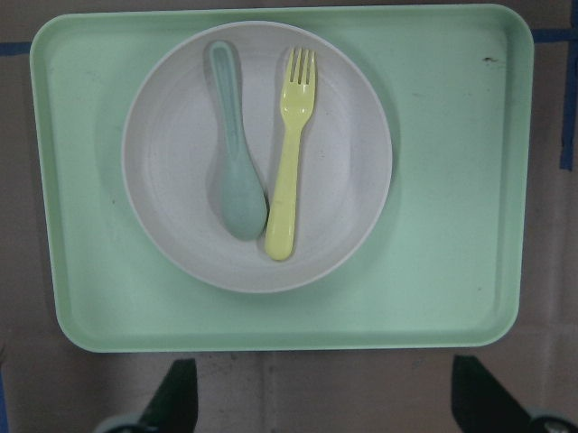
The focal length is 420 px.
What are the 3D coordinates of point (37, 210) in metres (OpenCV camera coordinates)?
(-0.204, -0.006, 0.338)

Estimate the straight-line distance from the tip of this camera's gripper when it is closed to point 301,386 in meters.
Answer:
0.22

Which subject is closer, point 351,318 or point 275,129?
point 275,129

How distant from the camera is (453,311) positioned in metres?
0.35

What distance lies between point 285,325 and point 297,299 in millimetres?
25

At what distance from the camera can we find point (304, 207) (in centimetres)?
33.7

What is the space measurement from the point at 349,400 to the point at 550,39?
0.34 m

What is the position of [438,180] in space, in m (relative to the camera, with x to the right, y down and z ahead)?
(0.118, -0.030, 0.335)

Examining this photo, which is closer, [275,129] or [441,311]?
[275,129]

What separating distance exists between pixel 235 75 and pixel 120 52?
0.09 m

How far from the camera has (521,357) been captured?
358 millimetres

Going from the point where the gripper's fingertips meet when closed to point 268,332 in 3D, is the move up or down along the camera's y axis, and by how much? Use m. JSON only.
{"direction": "down", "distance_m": 0.039}

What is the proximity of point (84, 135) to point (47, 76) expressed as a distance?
51 millimetres

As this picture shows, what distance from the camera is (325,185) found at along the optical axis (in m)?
0.33

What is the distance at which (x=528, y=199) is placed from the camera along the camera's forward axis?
338 millimetres

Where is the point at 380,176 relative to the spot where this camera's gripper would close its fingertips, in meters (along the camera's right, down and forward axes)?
(0.056, -0.089, 0.157)

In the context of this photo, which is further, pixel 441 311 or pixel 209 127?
pixel 441 311

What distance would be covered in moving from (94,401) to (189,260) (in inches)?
6.13

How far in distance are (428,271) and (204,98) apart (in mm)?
226

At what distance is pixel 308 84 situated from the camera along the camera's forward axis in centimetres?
31.6

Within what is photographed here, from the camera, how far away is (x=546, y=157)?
33.4 centimetres

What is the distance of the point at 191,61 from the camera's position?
310 mm

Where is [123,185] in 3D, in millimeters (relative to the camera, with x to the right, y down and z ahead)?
(-133, -26, 334)

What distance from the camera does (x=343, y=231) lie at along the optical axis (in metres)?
0.34

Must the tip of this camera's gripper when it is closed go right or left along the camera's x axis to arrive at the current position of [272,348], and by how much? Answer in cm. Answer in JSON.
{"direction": "left", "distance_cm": 2.7}
